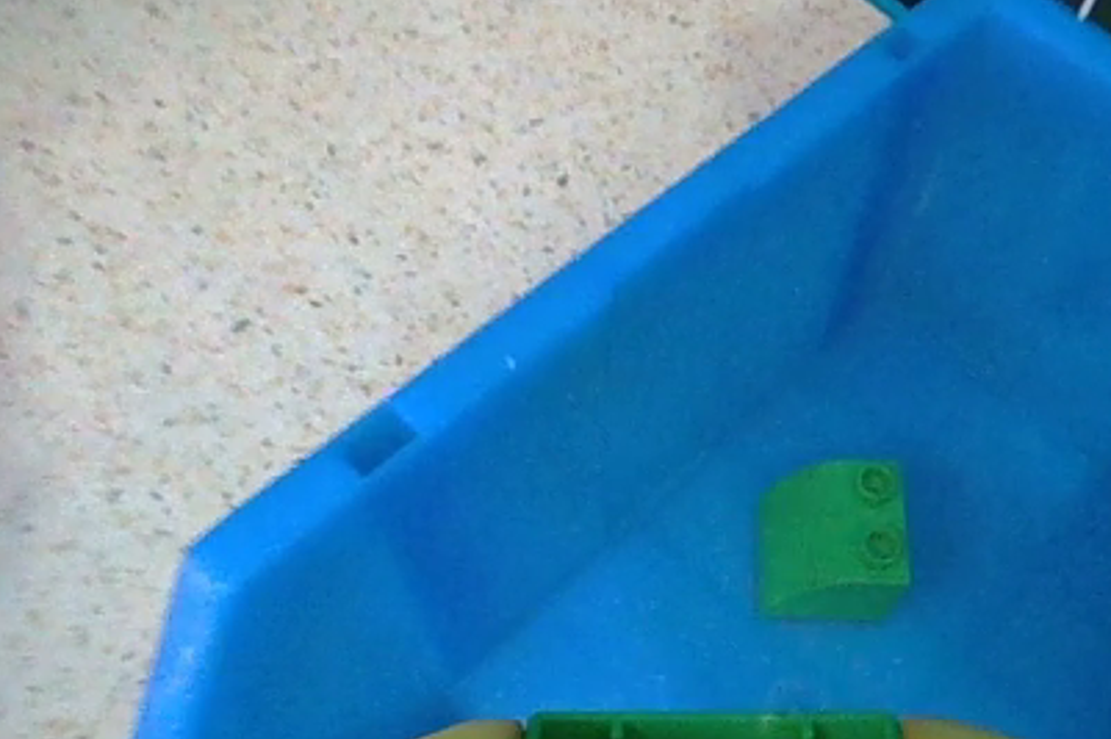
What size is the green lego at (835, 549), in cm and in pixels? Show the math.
Real size ≈ 3.8 cm
Edge pixels: (835, 463), (835, 618)
Apparent size = 618 - 463 = 155 px
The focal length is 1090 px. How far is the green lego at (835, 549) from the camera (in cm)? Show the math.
Depth = focal length · real size / apparent size = 1090 · 3.8 / 155 = 26.7 cm
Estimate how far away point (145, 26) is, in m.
0.36
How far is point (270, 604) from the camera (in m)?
0.16
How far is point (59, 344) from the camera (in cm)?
29.7
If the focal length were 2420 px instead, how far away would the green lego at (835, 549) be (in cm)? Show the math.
Depth = focal length · real size / apparent size = 2420 · 3.8 / 155 = 59.3 cm
